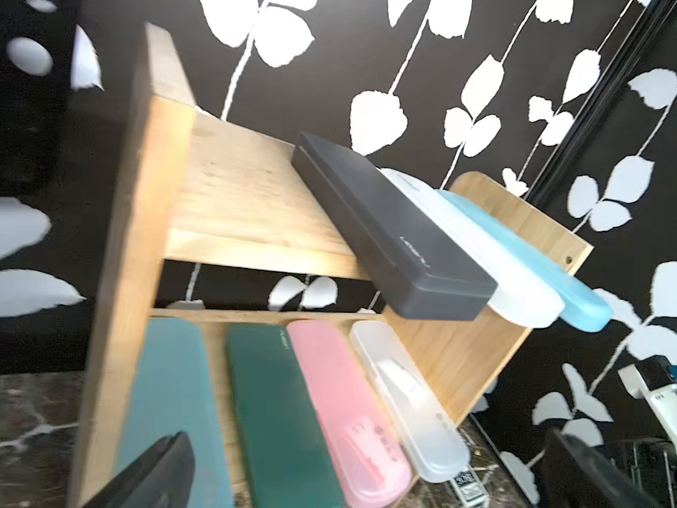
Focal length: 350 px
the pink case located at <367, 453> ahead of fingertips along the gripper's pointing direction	161 mm
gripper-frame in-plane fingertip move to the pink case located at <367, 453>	6 mm left, 231 mm down
